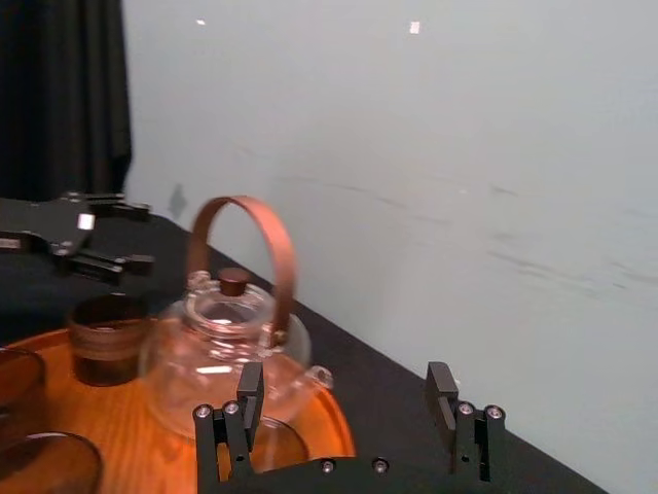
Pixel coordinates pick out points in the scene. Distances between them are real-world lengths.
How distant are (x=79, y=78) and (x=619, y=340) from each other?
1076 mm

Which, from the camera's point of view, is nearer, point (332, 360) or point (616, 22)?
point (616, 22)

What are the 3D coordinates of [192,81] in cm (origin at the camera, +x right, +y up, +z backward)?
(-25.9, 32.1, -75.4)

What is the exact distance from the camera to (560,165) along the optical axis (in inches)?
13.85

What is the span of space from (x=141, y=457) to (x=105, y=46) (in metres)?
0.925

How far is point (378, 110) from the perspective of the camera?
1.554 feet

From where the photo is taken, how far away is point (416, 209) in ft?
1.498

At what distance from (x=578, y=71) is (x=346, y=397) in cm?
36.3

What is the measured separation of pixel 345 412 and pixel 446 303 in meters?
0.159

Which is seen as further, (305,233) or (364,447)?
(305,233)

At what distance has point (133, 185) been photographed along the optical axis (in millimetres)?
1013

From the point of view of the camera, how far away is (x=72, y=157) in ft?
3.068

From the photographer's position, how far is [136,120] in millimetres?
948

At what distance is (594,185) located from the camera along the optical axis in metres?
0.337

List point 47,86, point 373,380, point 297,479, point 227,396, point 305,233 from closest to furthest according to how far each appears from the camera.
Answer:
point 297,479 < point 227,396 < point 373,380 < point 305,233 < point 47,86

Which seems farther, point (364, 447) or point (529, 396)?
point (529, 396)

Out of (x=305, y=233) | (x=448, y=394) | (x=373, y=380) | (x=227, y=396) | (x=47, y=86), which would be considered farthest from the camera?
(x=47, y=86)

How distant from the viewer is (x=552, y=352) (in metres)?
0.376

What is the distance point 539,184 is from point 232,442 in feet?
1.122

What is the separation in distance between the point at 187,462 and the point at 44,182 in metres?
0.951

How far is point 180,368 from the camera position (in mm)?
314

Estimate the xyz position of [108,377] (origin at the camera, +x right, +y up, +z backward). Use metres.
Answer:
(-0.200, -0.111, -0.361)

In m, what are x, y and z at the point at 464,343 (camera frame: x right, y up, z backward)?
(0.144, -0.097, -0.436)
